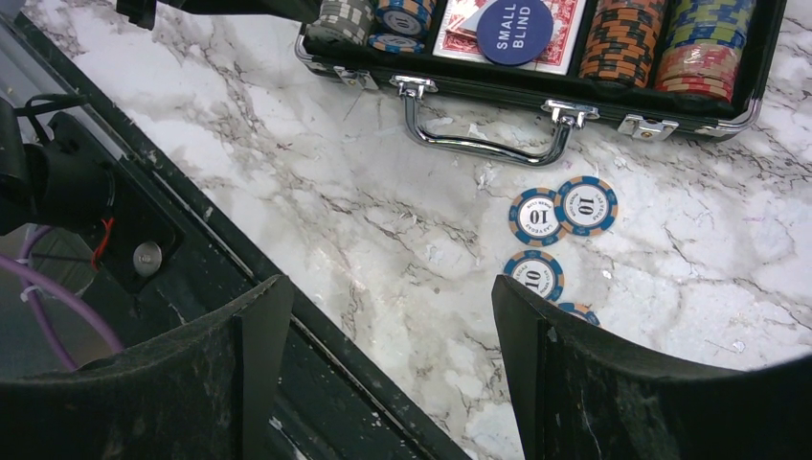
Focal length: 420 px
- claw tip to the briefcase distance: 0.19 m
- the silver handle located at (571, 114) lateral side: right
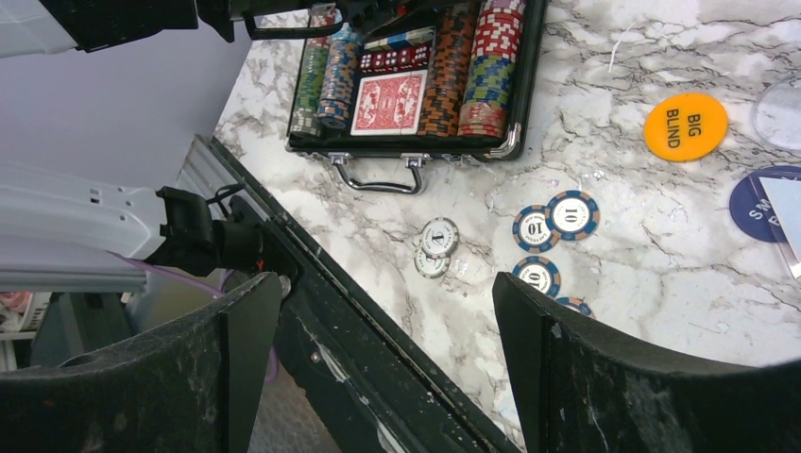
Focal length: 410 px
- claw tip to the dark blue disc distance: 0.25 m
